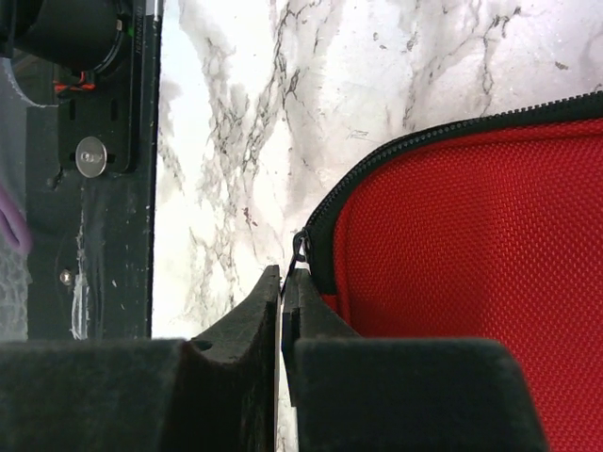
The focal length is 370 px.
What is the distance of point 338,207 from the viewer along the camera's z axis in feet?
0.572

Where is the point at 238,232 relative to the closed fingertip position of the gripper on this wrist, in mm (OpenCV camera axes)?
(-36, -15, 96)

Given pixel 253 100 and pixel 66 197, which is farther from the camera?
pixel 66 197

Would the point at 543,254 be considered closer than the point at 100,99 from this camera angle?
Yes

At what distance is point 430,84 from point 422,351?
7.83 inches

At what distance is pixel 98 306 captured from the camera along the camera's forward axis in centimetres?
28.8

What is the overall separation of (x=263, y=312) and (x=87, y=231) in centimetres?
24.9

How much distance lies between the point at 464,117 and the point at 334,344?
195 mm

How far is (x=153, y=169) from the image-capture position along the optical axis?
0.266m

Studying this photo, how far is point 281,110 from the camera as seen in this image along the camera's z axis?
0.230 metres

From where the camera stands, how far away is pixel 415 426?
0.098ft

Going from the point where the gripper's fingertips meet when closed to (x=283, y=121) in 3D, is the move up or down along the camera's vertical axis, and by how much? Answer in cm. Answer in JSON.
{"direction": "up", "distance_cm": 8.4}

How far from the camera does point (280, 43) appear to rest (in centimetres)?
22.8

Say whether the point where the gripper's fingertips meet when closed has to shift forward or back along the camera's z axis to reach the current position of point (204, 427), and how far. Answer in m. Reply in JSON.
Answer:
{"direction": "back", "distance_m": 0.111}

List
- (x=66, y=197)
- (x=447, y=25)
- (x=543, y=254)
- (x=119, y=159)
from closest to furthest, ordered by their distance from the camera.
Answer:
(x=543, y=254) → (x=447, y=25) → (x=119, y=159) → (x=66, y=197)

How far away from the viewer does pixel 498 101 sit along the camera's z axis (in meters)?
0.191

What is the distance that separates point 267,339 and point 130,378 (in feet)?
0.154

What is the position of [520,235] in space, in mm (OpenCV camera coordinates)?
(87, 3, 147)

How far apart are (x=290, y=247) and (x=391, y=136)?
90 mm

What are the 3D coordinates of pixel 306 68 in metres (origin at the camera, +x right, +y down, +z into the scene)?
(0.002, -0.096, 0.223)

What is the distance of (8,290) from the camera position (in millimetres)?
319

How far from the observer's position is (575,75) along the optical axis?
0.180 metres

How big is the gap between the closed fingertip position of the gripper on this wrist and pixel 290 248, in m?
0.085

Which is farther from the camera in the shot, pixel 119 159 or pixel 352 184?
pixel 119 159

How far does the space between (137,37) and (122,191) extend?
110mm

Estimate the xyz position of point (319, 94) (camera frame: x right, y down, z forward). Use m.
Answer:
(0.010, -0.080, 0.221)

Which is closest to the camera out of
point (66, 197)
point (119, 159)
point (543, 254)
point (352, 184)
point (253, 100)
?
point (543, 254)
